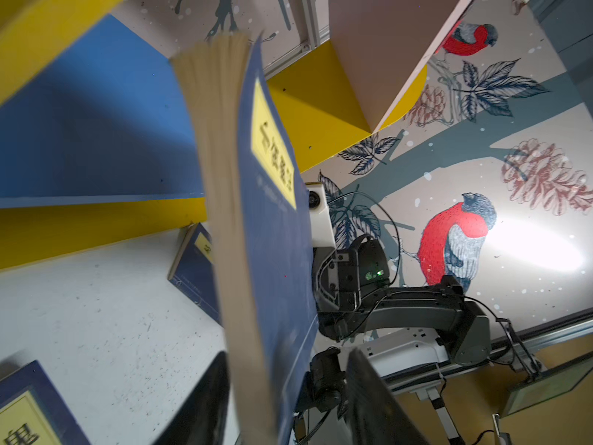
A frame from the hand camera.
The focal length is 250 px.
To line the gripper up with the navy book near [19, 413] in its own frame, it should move 19 cm left and 11 cm down.
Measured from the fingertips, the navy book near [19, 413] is 23 cm away.
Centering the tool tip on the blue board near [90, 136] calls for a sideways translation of 14 cm left.
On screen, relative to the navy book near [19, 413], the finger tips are higher.
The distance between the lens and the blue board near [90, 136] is 18 cm.
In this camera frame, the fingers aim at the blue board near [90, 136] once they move up.
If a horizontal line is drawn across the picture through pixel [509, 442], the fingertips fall above it.
